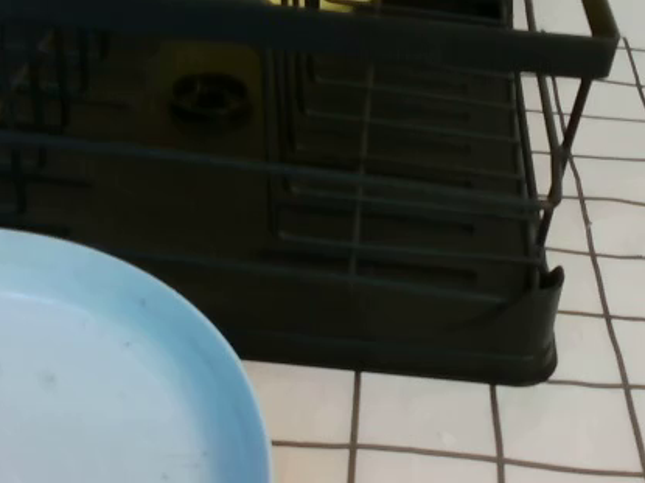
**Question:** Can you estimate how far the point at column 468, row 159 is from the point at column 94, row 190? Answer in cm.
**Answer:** 16.5cm.

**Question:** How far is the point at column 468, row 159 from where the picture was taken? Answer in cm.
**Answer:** 42.9cm.

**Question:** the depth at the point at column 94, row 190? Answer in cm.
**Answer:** 38.4cm.

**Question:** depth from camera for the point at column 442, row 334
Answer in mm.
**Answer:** 335mm.

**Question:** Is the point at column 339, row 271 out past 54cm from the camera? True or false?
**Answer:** False.

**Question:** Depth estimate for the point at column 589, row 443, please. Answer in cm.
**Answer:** 31.0cm.

